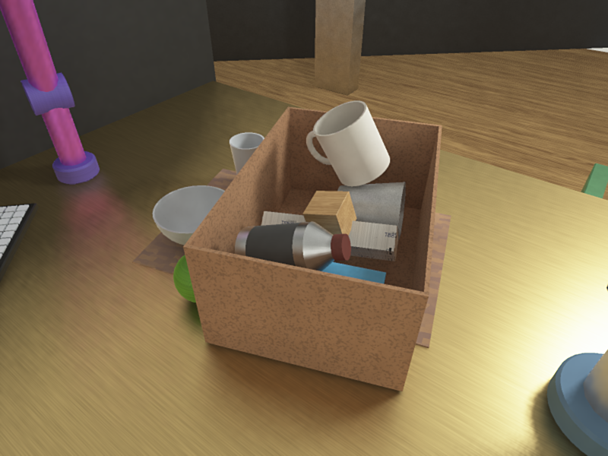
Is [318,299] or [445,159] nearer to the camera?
[318,299]

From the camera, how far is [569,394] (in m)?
0.484

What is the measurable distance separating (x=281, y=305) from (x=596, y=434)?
355mm

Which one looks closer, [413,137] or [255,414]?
[255,414]

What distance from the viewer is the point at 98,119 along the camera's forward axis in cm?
105.6

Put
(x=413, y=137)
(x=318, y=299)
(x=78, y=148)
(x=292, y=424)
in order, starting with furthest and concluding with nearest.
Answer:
(x=78, y=148) → (x=413, y=137) → (x=292, y=424) → (x=318, y=299)

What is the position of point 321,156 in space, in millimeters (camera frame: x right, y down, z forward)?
(28, -118, 720)

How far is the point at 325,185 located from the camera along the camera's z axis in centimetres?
82.7

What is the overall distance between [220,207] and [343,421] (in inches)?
11.47

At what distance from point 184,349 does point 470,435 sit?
362mm

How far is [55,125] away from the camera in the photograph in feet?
2.644

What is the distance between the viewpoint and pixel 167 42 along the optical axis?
1.134m

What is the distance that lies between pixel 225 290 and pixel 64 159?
1.842 feet

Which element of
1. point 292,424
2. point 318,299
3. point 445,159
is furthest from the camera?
point 445,159

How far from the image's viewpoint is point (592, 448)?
455mm

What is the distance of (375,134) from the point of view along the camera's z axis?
2.113ft

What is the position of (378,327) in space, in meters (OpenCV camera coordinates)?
(0.079, 0.106, 0.462)

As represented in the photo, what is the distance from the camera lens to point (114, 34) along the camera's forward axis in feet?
3.313

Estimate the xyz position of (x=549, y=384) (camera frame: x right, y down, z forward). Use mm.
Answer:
(297, 189, 524)

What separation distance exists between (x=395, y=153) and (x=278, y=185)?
8.29 inches

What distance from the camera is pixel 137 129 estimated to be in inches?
41.77

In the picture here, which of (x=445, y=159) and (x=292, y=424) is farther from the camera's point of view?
(x=445, y=159)

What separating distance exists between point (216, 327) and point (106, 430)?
0.163 m
